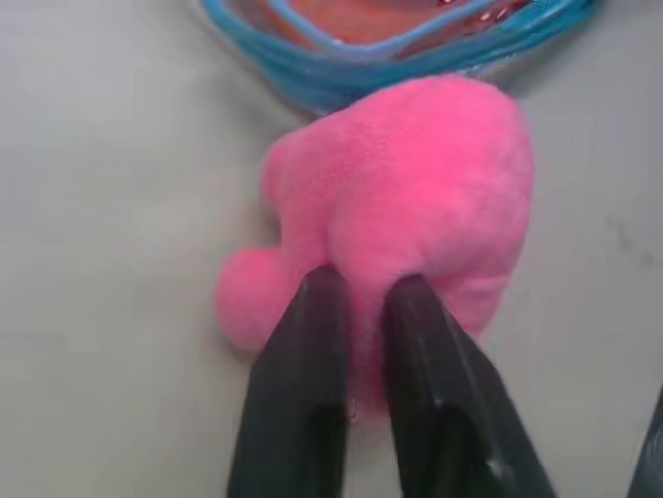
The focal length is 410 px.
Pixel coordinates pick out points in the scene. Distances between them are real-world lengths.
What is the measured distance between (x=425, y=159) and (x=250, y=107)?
135 millimetres

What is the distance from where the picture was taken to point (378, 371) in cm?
8.4

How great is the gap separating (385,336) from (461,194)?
34 mm

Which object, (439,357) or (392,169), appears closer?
(439,357)

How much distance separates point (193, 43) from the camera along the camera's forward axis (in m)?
0.219

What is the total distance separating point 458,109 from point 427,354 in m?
0.061

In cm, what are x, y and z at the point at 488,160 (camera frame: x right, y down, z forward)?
(3.5, -2.0, 9.2)

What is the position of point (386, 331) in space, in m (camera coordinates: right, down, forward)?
(0.010, 0.015, 0.076)

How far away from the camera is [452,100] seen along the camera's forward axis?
9.8 cm

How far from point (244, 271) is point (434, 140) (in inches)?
2.53

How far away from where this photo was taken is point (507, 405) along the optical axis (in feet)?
0.201

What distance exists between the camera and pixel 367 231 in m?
0.082

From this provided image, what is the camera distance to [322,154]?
10.4 centimetres

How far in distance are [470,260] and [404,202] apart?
0.021 m

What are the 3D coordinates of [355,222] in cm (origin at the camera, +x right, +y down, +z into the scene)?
(0.5, -0.6, 8.5)

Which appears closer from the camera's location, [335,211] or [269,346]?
[269,346]

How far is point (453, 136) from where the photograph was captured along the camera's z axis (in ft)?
0.303

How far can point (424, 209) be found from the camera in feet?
0.271

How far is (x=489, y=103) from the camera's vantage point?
99mm
